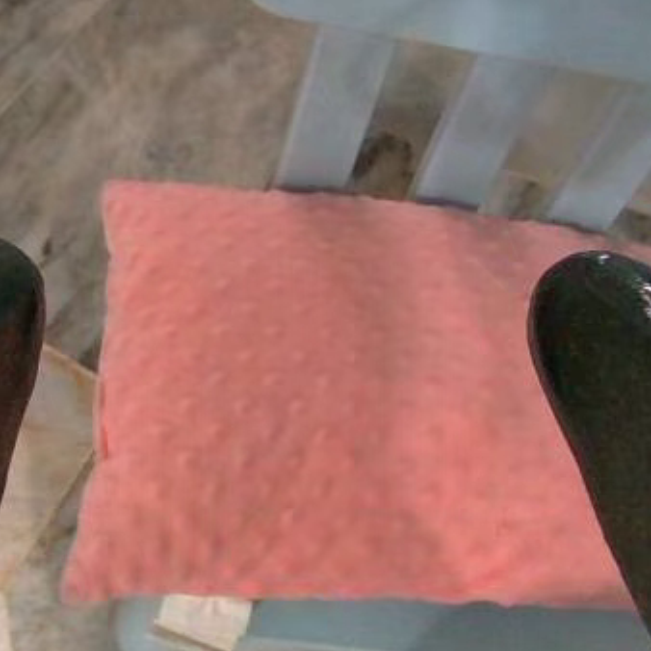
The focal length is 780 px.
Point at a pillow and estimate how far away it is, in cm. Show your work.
Position in the image: (366, 426)
Edge pixels: (404, 596), (430, 206)
Span in the image = √((430 - 404)² + (596 - 206)²) = 391 px
Physical span ≈ 21.9 cm
Depth = focal length · physical span / span in the image = 780 · 21.9 / 391 = 43.7 cm
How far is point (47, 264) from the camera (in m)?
0.82
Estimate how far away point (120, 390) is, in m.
0.41
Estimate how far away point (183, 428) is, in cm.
39.5
